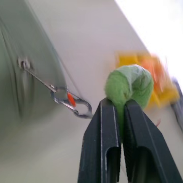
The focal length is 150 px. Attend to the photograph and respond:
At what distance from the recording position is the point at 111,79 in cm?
8.6

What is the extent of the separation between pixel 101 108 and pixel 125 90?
0.055 feet

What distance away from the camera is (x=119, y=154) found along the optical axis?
0.060 m

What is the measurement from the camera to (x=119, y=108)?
0.255 feet

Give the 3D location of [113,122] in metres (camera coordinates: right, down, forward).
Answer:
(0.010, 0.014, 0.067)

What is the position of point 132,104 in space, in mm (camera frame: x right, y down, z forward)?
(21, 7, 77)

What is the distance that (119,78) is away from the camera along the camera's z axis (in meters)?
0.085

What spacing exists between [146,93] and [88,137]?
0.210ft

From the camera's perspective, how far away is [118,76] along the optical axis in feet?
0.284

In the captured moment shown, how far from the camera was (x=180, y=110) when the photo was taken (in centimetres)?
44.5

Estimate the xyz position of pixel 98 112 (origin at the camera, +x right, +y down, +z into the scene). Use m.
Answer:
(0.004, 0.010, 0.074)

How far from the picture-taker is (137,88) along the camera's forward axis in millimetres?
101

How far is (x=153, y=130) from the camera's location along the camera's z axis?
64 millimetres

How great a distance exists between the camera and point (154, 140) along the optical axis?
0.197 feet
